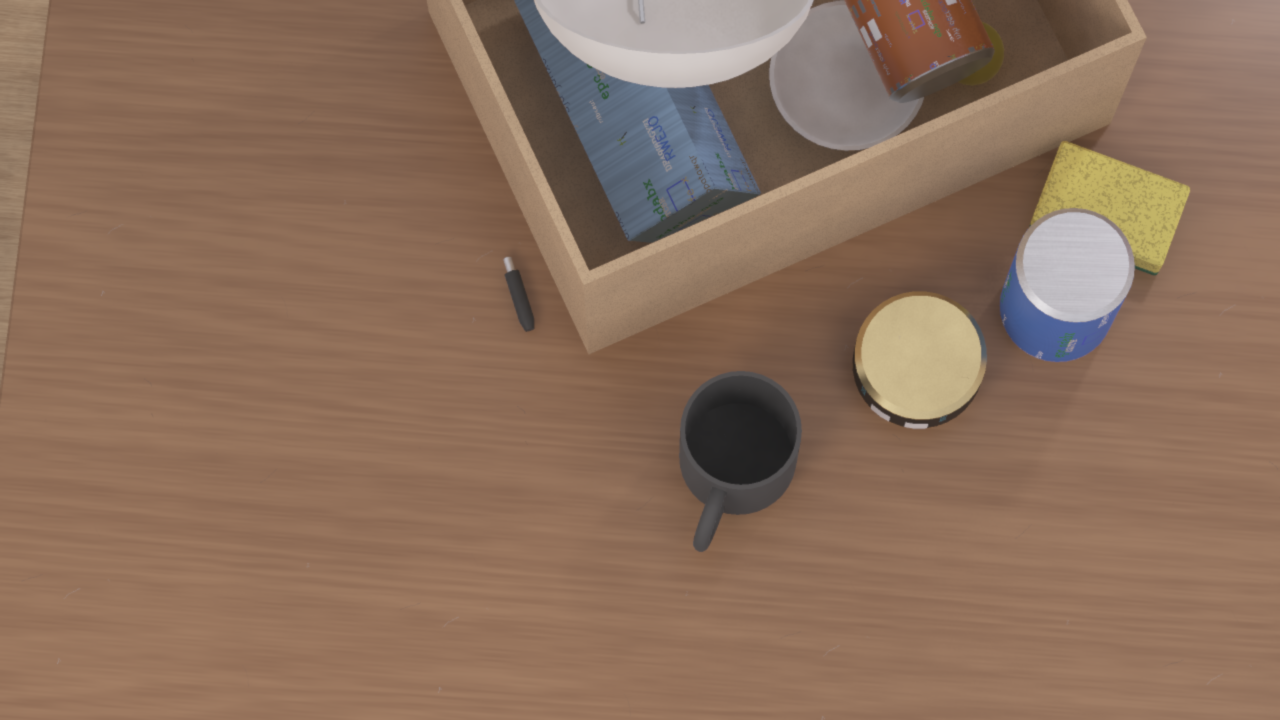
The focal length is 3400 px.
- Where along the depth axis is the surface at (257, 674), counting from the camera?
- It's 2.17 m away.
- Give an estimate of the distance between the sponge seen at (1117, 199) and the surface at (257, 674).
- I get 0.64 m.
- How far does the sponge seen at (1117, 199) lie from the point of view of this shot?
- It's 2.21 m away.
- Can you tell how far the plug seen at (519, 296) is from the camera?
- 2.22 m from the camera.
- How far into the scene is the surface at (618, 339), counting from the camera?
- Estimated at 2.21 m.
